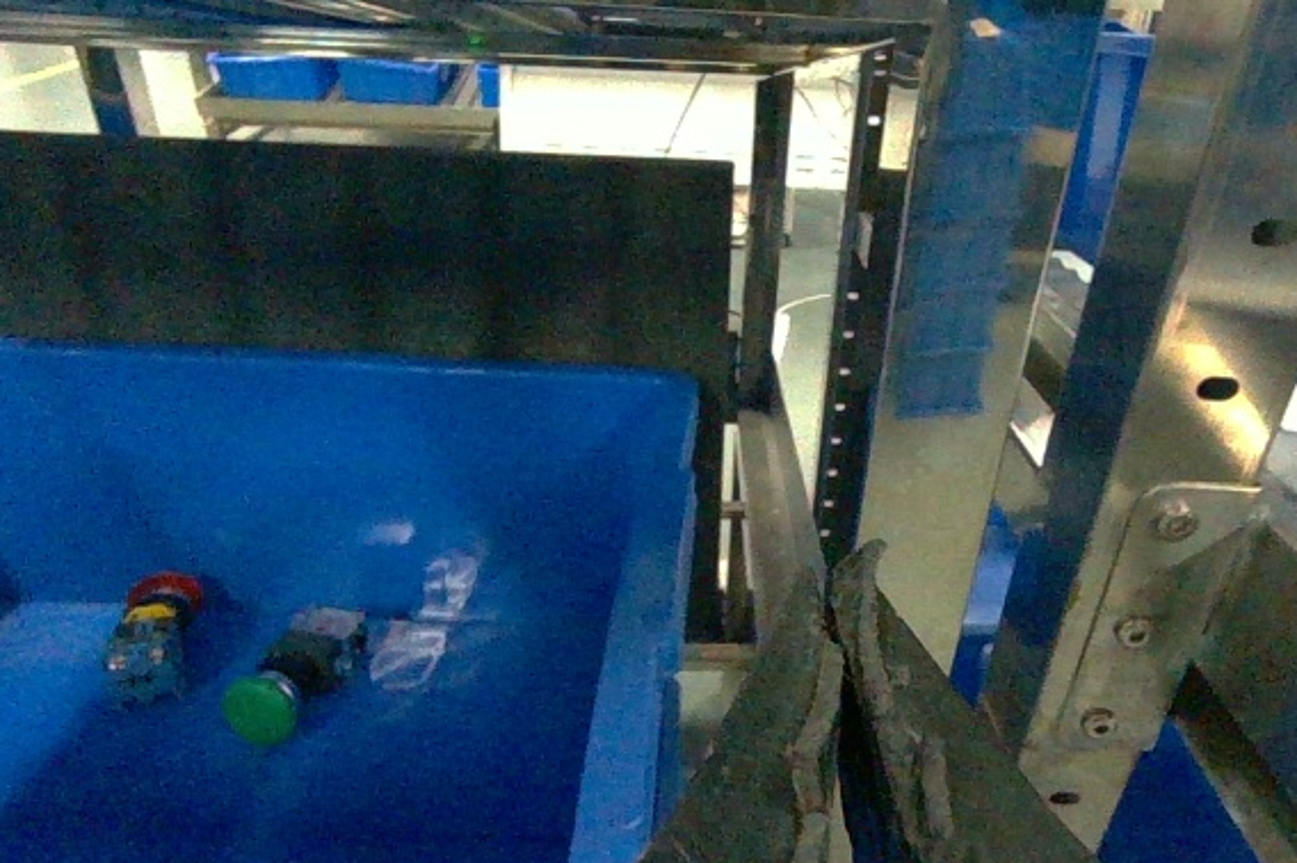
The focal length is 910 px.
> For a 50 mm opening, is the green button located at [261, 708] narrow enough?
Yes.
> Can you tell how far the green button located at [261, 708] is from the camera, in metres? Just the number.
0.446
